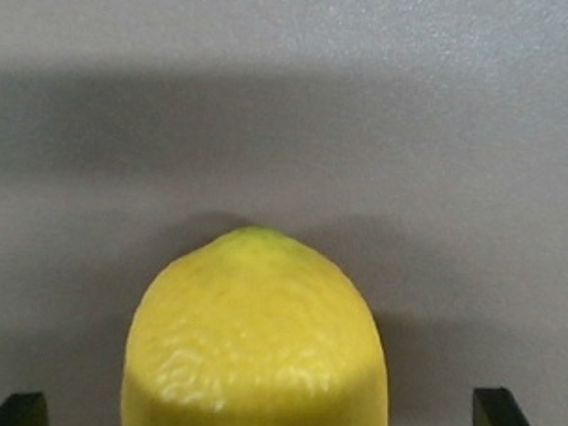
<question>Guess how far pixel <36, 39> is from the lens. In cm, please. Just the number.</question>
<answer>20.1</answer>
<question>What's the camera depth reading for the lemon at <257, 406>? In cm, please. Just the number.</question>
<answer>16.4</answer>
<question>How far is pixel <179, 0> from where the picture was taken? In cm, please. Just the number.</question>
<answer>19.7</answer>
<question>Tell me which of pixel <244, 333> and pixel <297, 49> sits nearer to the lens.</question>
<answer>pixel <244, 333></answer>
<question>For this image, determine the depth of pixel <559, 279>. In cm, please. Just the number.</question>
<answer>20.9</answer>
